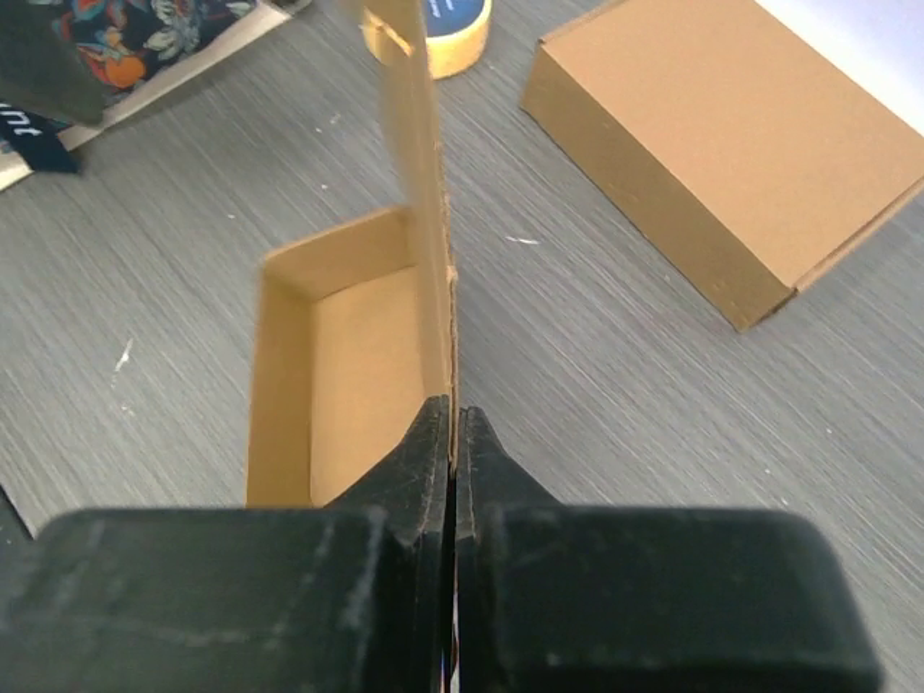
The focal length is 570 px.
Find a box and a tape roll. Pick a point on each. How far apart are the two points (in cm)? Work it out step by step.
Box: at (745, 155), depth ≈ 38.9 cm
Tape roll: at (456, 22), depth ≈ 45.1 cm
Gap across the image ≈ 23.8 cm
Depth gap = 45.1 - 38.9 = 6.2 cm
Distance = √(gap across the image² + depth gap²) = √(23.8² + 6.2²) = 24.6 cm
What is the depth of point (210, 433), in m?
0.36
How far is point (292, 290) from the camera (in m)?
0.34
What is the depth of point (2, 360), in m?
0.37
